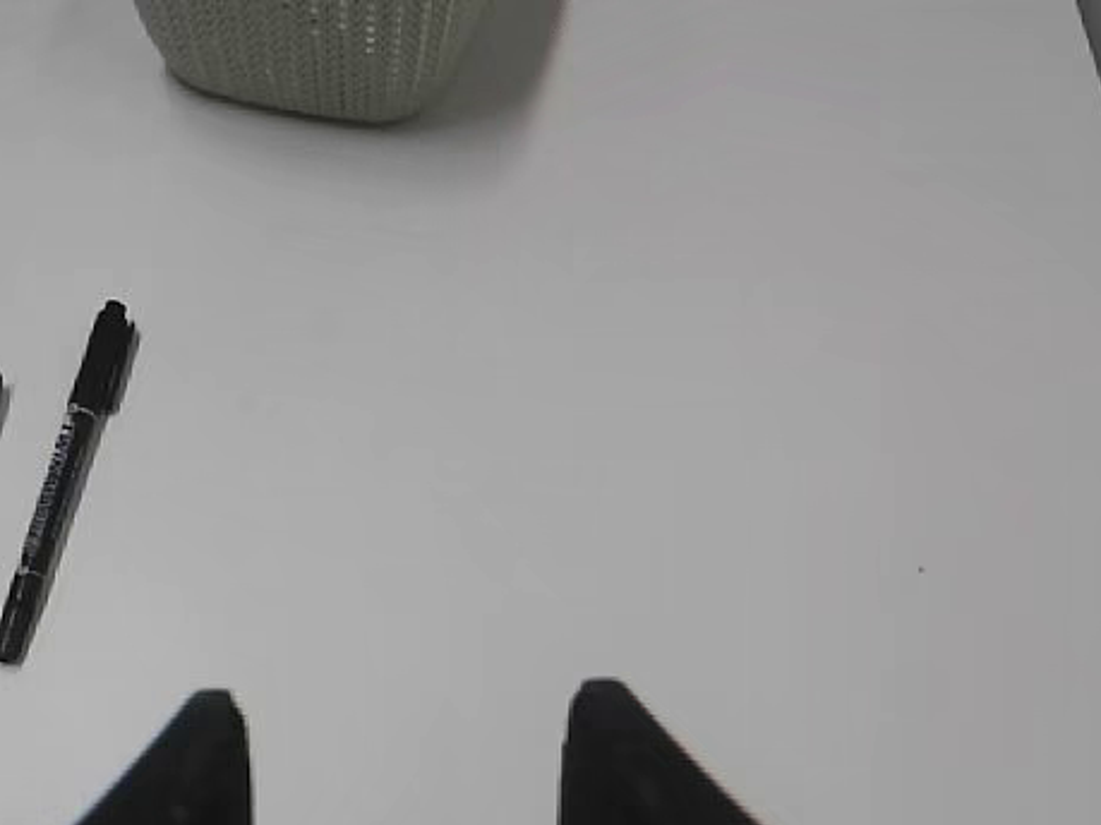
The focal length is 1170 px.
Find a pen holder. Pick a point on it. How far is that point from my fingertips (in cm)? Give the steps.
Where the fingertips would meet: at (412, 778), depth ≈ 12.1 cm
Pen holder: at (368, 61), depth ≈ 45.0 cm
Ahead = object depth - fingertip depth = 45.0 - 12.1 = 32.9 cm
Right of the fingertips ≈ -2.0 cm
Down from the fingertips ≈ -20.4 cm
Distance = sqrt(ahead^2 + right^2 + down^2) = sqrt(32.9^2 + (-2.0)^2 + (-20.4)^2) = 38.8 cm
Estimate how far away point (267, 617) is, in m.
0.366
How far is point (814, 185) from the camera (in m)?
0.481
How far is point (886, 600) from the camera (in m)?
0.382
